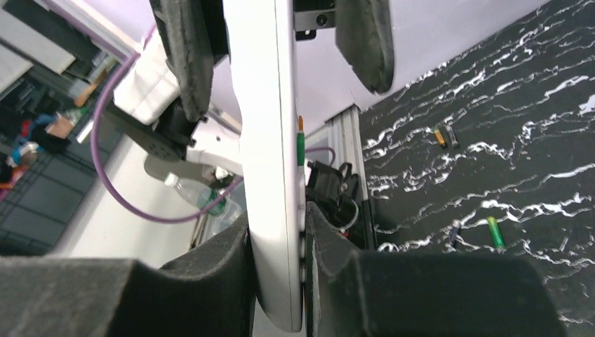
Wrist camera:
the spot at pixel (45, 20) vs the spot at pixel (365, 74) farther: the spot at pixel (45, 20)
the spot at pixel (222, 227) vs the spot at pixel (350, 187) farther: the spot at pixel (350, 187)
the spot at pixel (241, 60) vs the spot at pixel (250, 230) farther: the spot at pixel (250, 230)
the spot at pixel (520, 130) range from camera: 46.2 cm
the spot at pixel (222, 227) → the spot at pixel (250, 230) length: 1.0 cm
